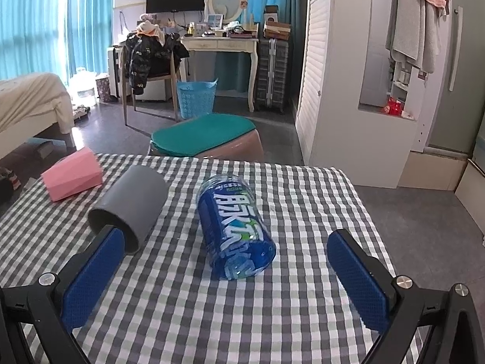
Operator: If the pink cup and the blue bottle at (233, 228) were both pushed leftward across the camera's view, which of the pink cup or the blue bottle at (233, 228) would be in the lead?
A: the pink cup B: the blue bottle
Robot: A: the pink cup
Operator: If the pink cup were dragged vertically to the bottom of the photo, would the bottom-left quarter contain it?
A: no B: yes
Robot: B: yes
